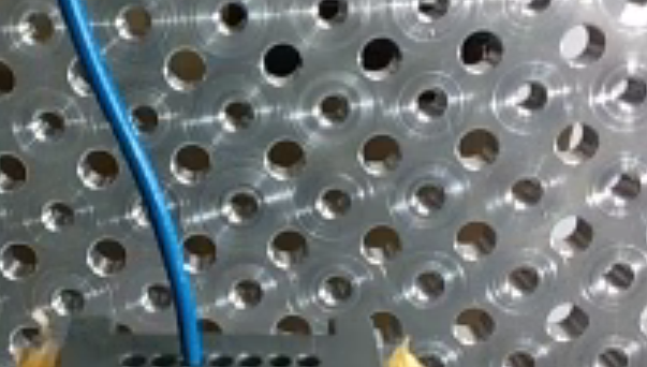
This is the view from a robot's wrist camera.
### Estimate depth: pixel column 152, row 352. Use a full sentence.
Pixel column 152, row 352 appears at a camera distance of 12.2 centimeters.

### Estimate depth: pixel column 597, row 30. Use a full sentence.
Pixel column 597, row 30 appears at a camera distance of 20.6 centimeters.

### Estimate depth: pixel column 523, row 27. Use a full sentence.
Pixel column 523, row 27 appears at a camera distance of 20.4 centimeters.

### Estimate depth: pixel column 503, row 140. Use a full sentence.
Pixel column 503, row 140 appears at a camera distance of 21.0 centimeters.

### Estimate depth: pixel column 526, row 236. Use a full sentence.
Pixel column 526, row 236 appears at a camera distance of 21.5 centimeters.

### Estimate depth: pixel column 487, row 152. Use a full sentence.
Pixel column 487, row 152 appears at a camera distance of 21.4 centimeters.

